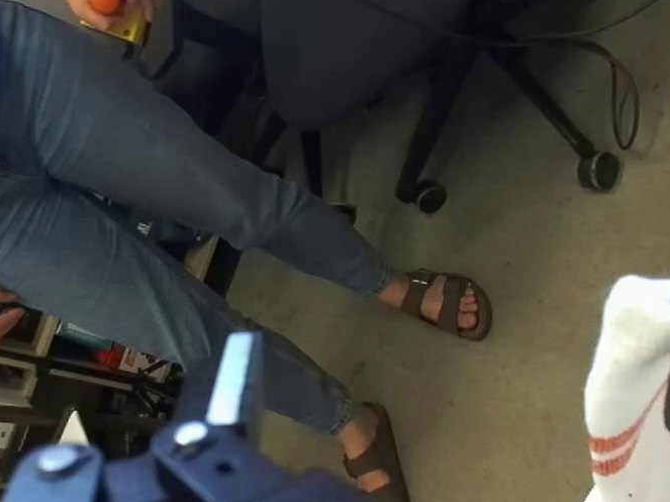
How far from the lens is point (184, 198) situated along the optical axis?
3.519 ft

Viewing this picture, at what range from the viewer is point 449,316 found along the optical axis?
1531mm

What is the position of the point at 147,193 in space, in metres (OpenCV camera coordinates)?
(-0.265, -0.081, 1.040)

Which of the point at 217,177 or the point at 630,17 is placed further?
the point at 630,17

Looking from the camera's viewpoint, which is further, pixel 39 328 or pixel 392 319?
pixel 392 319

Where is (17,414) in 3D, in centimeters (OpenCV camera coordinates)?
(-60.8, 31.4, 139.7)

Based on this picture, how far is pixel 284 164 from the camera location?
2.257 m

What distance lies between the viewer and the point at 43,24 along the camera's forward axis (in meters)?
0.899

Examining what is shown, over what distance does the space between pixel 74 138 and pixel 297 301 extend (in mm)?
1271

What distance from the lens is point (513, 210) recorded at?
5.182 feet

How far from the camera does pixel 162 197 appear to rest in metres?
1.056

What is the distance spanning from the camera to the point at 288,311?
85.63 inches

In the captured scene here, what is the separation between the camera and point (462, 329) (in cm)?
152.3

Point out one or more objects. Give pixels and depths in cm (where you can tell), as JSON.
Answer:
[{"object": "person", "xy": [79, 180], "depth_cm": 98.5}, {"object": "tea towel", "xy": [646, 330]}]

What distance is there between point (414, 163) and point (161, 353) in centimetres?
89.5

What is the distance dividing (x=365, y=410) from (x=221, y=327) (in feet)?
1.873

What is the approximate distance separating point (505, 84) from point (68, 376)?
1147 millimetres

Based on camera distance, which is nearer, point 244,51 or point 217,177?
point 217,177
